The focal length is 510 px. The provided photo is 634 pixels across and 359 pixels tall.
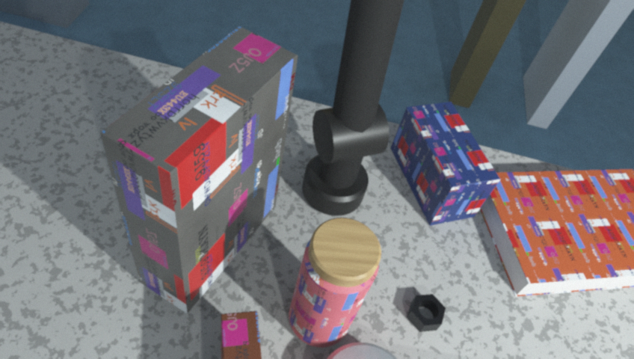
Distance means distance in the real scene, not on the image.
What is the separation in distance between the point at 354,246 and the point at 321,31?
1.92 metres

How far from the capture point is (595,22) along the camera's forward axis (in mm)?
1648

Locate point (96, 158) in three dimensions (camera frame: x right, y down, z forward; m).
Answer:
(-0.252, -0.024, 0.582)

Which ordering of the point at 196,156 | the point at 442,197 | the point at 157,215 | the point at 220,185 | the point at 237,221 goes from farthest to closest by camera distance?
the point at 442,197 > the point at 237,221 > the point at 220,185 > the point at 157,215 > the point at 196,156

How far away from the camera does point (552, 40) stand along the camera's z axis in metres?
1.97

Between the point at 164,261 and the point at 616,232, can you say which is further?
the point at 616,232

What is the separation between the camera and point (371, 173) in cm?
63.0

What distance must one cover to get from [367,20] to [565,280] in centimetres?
34.7

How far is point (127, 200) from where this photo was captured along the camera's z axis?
0.38 meters

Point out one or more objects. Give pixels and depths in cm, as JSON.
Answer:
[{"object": "box", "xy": [442, 163], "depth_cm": 55.4}, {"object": "jar", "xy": [333, 280], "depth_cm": 38.2}, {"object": "nut", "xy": [432, 307], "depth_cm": 52.0}]

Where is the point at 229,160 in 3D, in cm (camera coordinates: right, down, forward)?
(-6.7, -1.5, 39.2)

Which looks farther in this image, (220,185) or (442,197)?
(442,197)

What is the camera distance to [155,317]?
0.48 meters

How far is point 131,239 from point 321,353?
8.06 inches

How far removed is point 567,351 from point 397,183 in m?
0.26

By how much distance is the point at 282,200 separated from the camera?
0.58 meters

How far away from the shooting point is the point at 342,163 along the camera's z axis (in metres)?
0.53

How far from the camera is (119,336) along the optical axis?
46.4cm
